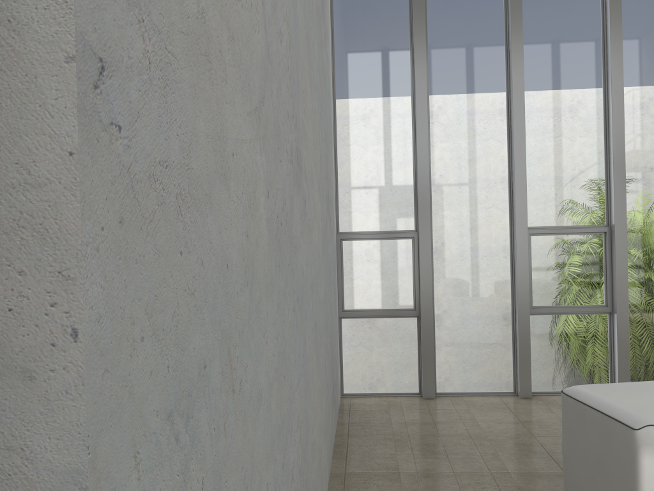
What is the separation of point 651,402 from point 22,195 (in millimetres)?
3356

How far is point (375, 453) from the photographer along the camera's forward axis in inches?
161

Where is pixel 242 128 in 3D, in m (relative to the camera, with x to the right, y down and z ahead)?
(-0.19, -0.26, 1.26)

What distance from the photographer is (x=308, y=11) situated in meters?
3.03

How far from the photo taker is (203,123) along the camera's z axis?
0.95 m

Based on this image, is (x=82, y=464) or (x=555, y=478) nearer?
(x=82, y=464)

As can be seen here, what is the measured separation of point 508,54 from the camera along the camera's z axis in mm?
5463

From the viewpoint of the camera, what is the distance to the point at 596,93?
17.8ft

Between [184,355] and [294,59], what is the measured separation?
5.84ft

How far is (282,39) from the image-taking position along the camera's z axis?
1.97m

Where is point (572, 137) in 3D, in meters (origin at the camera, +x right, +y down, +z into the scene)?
(2.37, -1.04, 5.46)

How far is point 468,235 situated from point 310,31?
3.03 meters

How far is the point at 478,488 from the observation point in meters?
3.49

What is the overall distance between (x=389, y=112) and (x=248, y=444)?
4740mm

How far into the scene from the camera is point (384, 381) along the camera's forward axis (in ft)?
18.4

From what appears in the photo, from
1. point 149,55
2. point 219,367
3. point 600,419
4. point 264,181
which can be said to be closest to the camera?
point 149,55

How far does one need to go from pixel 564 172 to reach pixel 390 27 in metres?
2.20

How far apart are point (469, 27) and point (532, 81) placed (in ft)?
2.65

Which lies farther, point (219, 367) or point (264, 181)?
point (264, 181)

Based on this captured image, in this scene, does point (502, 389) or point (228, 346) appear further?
point (502, 389)

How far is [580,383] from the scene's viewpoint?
5.48 m

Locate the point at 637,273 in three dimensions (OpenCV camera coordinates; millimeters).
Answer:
(2974, 266, 5432)

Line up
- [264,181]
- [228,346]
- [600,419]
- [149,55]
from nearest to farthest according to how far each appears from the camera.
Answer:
[149,55] < [228,346] < [264,181] < [600,419]
